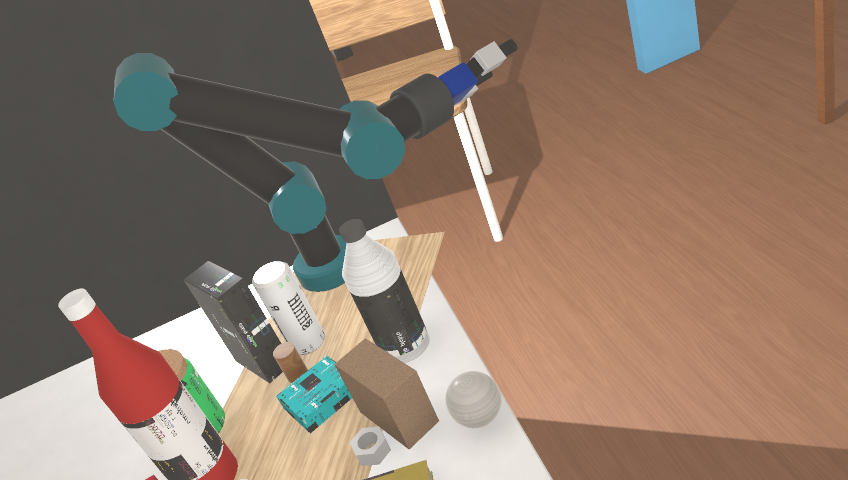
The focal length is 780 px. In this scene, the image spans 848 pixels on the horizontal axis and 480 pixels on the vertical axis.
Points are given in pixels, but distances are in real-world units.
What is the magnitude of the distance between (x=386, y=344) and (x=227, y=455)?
0.233 meters

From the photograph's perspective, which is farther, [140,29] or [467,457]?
[140,29]

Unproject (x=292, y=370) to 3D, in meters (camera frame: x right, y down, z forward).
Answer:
(-0.174, 0.173, 1.026)

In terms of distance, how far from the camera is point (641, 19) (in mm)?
2676

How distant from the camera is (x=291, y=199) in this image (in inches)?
43.06

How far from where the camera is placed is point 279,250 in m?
1.400

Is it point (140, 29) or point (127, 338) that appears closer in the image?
point (127, 338)

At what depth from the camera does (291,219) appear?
1109 millimetres

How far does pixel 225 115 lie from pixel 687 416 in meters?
1.140

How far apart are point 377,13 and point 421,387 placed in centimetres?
163.9

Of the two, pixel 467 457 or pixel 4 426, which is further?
pixel 4 426

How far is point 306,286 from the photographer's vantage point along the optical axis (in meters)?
1.187

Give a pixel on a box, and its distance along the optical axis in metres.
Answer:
(315, 395), 0.967 metres

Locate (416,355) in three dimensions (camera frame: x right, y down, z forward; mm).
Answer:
(-10, 149, 1002)

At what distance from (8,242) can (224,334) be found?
45.4cm

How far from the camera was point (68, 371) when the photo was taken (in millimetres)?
1230

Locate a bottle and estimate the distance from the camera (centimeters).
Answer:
(150, 399), 82.9 centimeters

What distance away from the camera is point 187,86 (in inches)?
38.53

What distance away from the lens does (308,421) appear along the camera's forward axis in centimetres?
94.8
